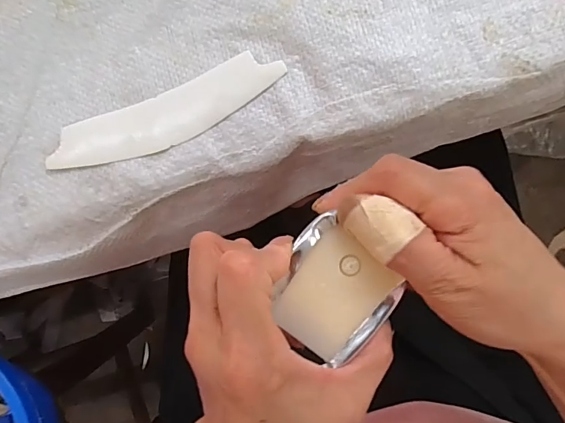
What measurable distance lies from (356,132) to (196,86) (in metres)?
0.103

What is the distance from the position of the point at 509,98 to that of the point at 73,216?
28.1 cm

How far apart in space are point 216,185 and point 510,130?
704 millimetres

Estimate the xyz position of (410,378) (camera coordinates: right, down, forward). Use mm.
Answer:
(96, 127, 326)

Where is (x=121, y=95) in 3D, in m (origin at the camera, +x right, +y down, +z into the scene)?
(-0.103, -0.074, 0.260)

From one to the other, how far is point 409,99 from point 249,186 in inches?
4.35

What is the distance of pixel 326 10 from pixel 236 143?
0.318 feet

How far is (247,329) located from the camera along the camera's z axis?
151mm

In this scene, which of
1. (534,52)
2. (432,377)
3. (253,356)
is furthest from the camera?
(432,377)

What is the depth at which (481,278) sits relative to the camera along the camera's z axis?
165 mm

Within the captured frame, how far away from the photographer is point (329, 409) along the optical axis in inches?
6.86

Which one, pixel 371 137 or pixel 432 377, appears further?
pixel 432 377

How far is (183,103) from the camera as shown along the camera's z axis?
25.8cm

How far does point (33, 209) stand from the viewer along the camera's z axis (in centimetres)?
25.5

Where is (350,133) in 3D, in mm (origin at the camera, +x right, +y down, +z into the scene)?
(40, -47, 255)

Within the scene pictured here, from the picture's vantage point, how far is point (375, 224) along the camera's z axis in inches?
6.63

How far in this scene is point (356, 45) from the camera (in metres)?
0.252

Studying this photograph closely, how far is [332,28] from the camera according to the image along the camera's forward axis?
253mm

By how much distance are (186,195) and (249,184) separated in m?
0.041

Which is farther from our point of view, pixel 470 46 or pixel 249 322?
pixel 470 46

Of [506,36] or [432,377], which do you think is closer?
[506,36]

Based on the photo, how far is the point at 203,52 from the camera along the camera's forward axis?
0.858 ft

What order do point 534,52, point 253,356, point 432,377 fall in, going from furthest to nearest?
point 432,377
point 534,52
point 253,356
